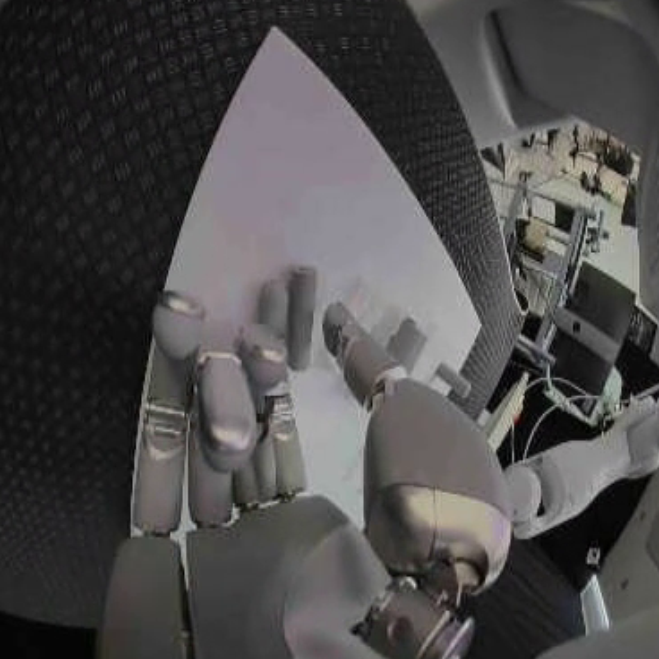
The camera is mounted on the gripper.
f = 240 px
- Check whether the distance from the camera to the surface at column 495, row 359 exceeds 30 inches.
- no
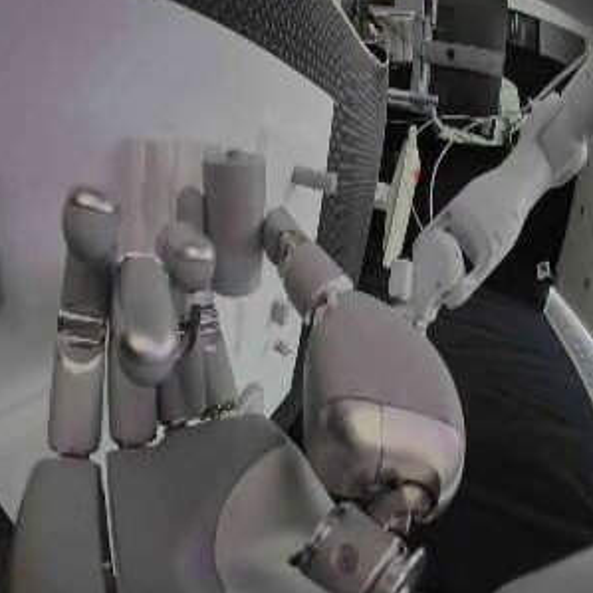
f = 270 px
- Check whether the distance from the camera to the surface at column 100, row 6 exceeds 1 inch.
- yes
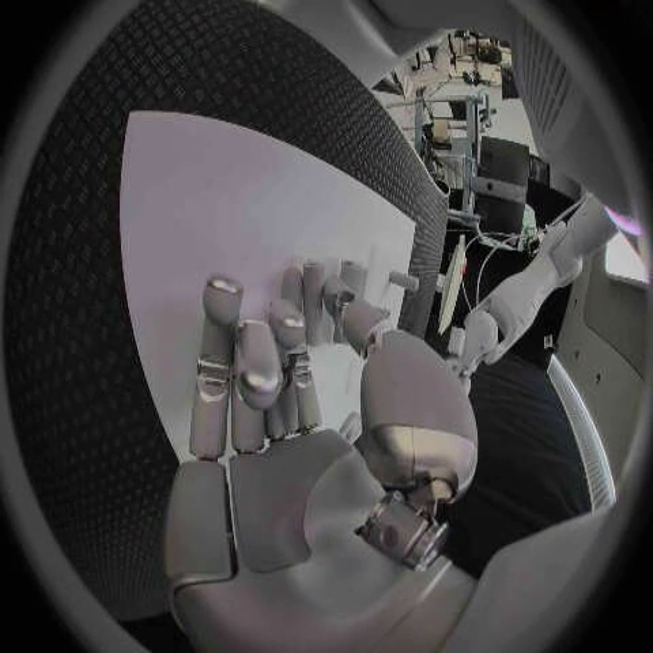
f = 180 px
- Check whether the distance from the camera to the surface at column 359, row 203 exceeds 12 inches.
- no
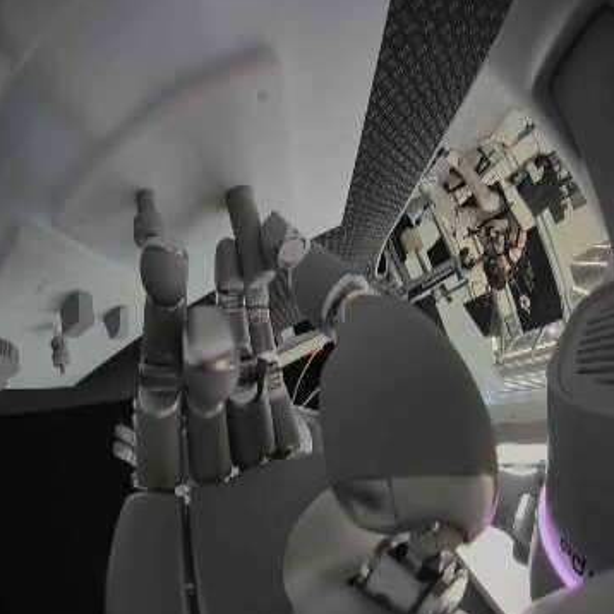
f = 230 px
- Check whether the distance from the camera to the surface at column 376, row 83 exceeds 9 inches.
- no
